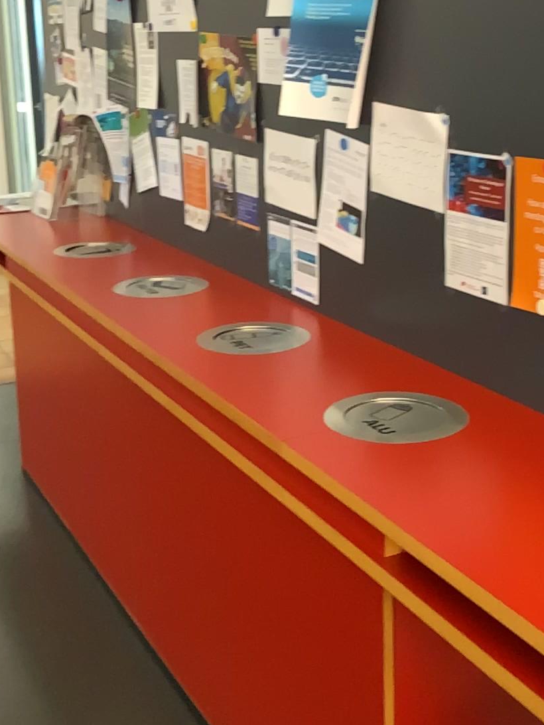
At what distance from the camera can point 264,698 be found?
2226mm

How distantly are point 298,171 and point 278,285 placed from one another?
350 mm

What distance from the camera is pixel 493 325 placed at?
2118 mm

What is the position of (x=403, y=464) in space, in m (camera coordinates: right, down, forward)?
(0.23, 0.18, 1.85)

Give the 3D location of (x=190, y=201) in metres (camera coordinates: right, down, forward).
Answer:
(-0.27, -0.52, 3.43)

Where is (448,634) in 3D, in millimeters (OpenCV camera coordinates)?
(249, 381, 1529)

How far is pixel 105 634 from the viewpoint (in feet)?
9.87

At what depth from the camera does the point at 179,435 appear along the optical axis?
2429 millimetres

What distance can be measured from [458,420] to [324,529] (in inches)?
14.4

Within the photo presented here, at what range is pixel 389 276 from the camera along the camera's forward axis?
244cm

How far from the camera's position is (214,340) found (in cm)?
255

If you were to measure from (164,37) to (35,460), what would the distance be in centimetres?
152

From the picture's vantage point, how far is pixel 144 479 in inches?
107

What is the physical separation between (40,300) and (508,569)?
215 centimetres

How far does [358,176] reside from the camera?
249 centimetres

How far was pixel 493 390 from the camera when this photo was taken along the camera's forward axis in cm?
214
